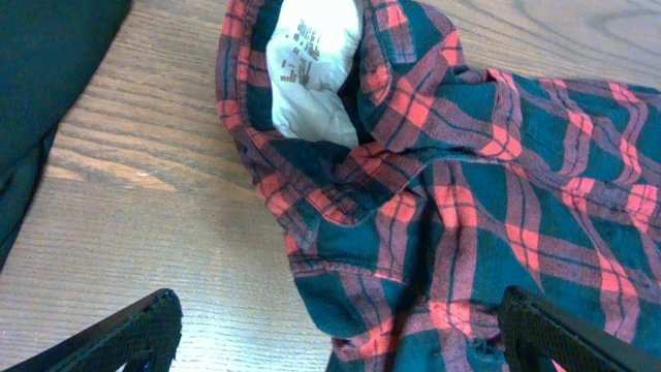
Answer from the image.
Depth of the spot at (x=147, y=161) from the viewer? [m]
The camera is 0.237m from the spot at (x=147, y=161).

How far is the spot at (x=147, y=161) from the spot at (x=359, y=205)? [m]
Approximately 0.154m.

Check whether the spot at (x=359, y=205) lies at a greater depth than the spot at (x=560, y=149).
No

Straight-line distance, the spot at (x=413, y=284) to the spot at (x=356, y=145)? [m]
Best guess: 0.113m.

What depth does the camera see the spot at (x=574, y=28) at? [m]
It's roughly 0.364m from the lens.

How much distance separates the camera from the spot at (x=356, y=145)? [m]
Depth: 0.239m.

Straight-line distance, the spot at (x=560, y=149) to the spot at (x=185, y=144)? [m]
Approximately 0.282m.

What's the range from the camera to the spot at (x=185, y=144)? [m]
0.245m or so.

